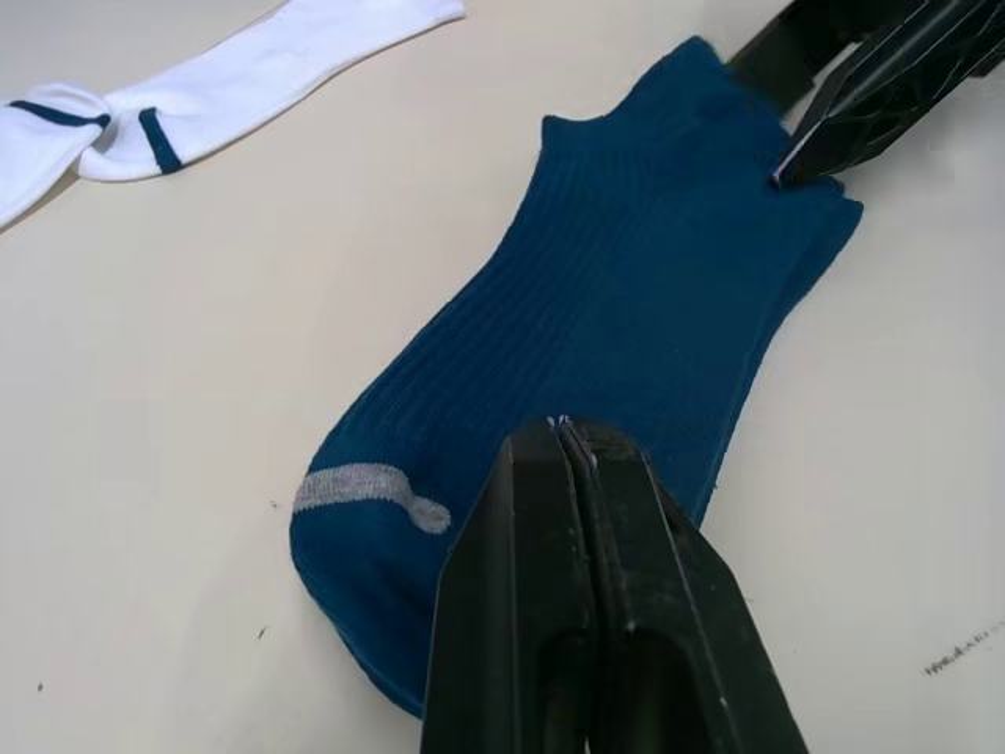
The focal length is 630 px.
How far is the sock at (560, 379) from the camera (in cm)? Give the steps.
Physical size: about 7.5 cm
Endpoints: (449, 303), (712, 484)
Apparent size = sqrt((712 - 449)^2 + (484 - 303)^2) = 319 px
Distance from the camera = focal length * physical size / apparent size = 630 * 7.5 / 319 = 14.8 cm
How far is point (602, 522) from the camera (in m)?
0.066
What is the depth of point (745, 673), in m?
0.055
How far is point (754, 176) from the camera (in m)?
0.182
